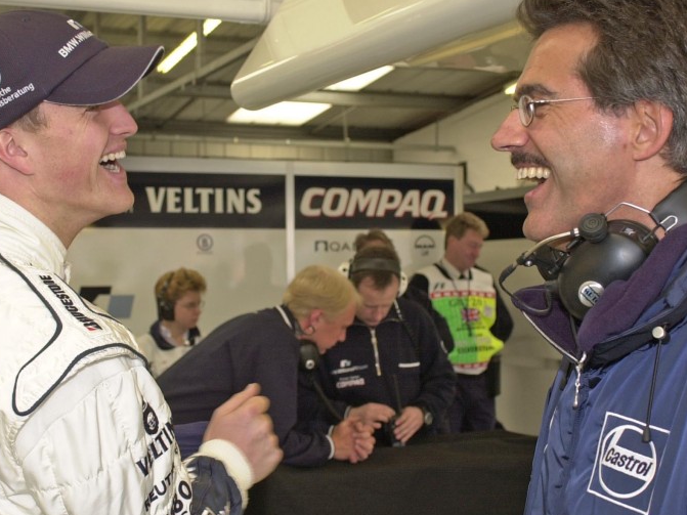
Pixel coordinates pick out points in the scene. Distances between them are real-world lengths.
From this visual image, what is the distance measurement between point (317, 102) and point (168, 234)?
4.98 m

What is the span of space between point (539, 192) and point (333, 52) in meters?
1.12

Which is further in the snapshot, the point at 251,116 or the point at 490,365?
the point at 251,116

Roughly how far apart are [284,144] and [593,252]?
1344 centimetres

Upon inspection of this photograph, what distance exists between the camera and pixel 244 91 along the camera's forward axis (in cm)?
264

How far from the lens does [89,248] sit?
5.01 m

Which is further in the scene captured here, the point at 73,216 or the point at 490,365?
the point at 490,365

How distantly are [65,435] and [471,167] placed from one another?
12.2m

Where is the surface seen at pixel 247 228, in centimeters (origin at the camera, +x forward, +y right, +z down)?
(530, -58, -17)

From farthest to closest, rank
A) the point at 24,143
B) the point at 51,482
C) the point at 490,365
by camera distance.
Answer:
the point at 490,365, the point at 24,143, the point at 51,482

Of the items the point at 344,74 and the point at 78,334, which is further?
the point at 344,74

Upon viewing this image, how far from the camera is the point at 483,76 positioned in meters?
11.6

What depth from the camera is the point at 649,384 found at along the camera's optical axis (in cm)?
96

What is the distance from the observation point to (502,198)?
6.20 metres

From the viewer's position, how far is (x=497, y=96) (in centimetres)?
1192

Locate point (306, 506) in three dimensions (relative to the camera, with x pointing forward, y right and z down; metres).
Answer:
(2.53, -0.11, 0.72)

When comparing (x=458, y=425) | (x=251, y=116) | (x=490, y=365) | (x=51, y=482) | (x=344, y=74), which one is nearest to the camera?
(x=51, y=482)

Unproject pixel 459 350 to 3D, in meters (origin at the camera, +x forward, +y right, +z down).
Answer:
(5.17, 0.68, 0.55)

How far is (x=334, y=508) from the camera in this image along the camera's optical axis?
2.53 m

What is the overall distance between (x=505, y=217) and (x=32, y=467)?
213 inches

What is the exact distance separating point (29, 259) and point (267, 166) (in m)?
4.15

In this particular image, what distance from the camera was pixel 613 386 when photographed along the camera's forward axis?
3.31ft

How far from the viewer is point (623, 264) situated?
1.01 m
